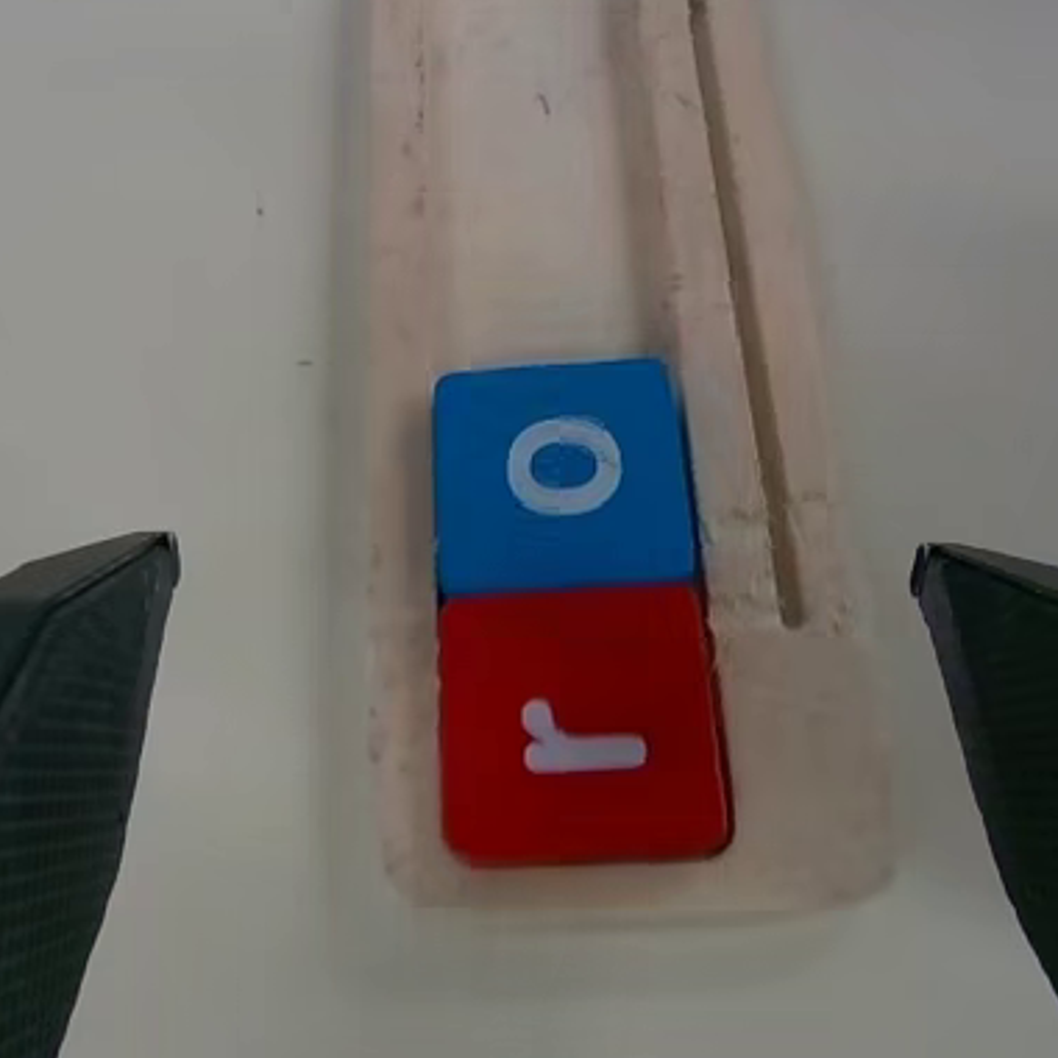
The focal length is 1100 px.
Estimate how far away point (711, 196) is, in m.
0.178
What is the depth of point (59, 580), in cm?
8.0
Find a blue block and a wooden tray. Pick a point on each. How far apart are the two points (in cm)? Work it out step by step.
Blue block: at (561, 460), depth ≈ 14.8 cm
Wooden tray: at (586, 185), depth ≈ 18.5 cm
Offset in the image plane ≈ 4.8 cm
Depth offset = 18.5 − 14.8 = 3.7 cm
Straight-line distance = √(offset in the image plane² + depth offset²) = √(4.8² + 3.7²) = 6.1 cm
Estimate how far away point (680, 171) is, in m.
0.182
